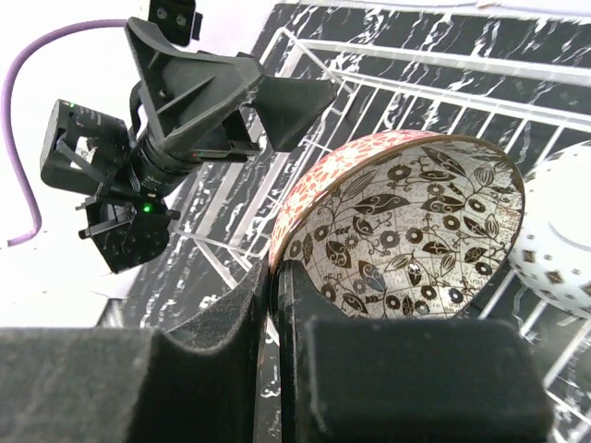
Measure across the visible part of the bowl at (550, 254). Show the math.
Real size ≈ 9.4 cm
Edge pixels: (550, 155), (550, 303)
Size in the image = 303 − 155 = 148 px
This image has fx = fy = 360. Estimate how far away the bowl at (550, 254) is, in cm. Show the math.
Distance from the camera = focal length × real size / size in the image = 360 × 9.4 / 148 = 22.9 cm
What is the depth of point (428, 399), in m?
0.030
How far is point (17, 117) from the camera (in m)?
0.565
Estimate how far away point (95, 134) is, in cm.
29.2
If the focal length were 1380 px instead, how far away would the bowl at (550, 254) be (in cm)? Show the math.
Distance from the camera = focal length × real size / size in the image = 1380 × 9.4 / 148 = 87.6 cm
